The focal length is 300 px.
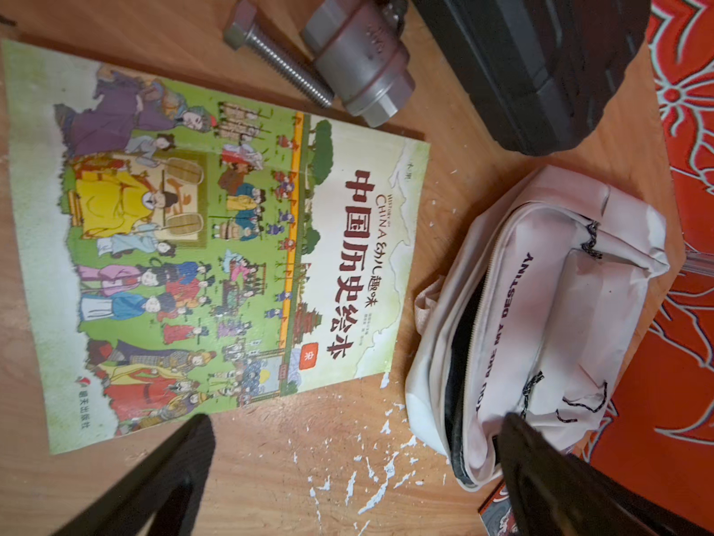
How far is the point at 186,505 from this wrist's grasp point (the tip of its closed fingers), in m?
0.051

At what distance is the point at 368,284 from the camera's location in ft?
0.791

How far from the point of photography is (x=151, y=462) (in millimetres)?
77

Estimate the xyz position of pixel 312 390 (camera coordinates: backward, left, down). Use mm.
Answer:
(-251, 37, 94)

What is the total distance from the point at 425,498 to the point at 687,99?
2.046ft

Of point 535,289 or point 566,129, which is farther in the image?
point 535,289

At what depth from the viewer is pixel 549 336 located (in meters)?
0.364

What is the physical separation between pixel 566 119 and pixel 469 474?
26.8cm

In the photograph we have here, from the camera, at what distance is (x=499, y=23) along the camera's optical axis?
6.87 inches

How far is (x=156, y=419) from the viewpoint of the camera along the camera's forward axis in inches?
7.59

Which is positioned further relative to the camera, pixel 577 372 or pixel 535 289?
pixel 577 372

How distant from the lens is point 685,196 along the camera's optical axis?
0.566 meters

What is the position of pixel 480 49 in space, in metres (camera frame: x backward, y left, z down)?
(-0.193, -0.080, -0.133)

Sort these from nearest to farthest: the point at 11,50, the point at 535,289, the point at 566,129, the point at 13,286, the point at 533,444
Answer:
the point at 533,444, the point at 11,50, the point at 13,286, the point at 566,129, the point at 535,289

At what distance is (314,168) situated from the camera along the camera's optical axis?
0.645ft

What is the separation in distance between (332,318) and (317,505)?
183mm

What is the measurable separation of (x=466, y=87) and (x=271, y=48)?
0.506 ft

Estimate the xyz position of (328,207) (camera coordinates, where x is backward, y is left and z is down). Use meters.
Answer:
(-0.206, 0.019, -0.039)

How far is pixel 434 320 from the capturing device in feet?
0.858

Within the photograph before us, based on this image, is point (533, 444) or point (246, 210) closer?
point (533, 444)

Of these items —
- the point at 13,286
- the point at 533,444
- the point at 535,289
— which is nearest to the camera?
the point at 533,444

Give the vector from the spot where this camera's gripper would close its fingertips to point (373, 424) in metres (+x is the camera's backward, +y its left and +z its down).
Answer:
(-0.200, -0.017, 0.094)

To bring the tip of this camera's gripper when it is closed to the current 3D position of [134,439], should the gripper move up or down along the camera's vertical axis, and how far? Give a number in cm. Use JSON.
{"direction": "down", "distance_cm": 5.5}

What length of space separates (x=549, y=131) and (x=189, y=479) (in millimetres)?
280

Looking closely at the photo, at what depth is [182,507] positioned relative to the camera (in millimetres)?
86

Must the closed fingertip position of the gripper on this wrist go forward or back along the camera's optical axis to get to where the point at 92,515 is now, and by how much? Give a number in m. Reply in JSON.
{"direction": "back", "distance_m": 0.033}

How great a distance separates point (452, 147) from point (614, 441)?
2.597 ft
